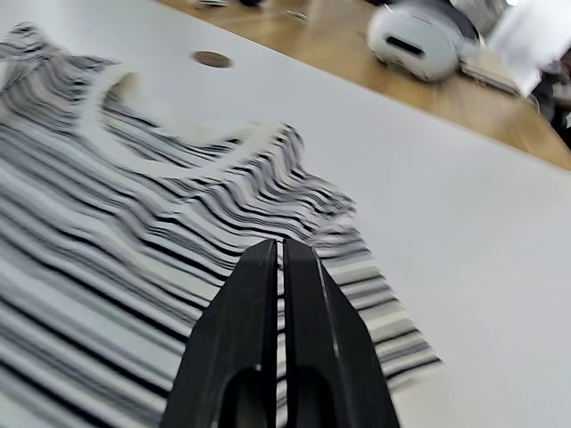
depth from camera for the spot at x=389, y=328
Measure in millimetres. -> I'd estimate 155 mm.
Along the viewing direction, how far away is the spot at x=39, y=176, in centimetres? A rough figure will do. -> Roughly 16 cm from the viewpoint.
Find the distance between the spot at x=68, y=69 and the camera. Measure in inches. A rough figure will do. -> Somewhere near 9 in.
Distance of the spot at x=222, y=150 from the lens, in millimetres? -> Estimated at 217 mm.
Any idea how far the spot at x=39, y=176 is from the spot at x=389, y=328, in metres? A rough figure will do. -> Approximately 0.23 m.
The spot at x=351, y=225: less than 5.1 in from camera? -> no
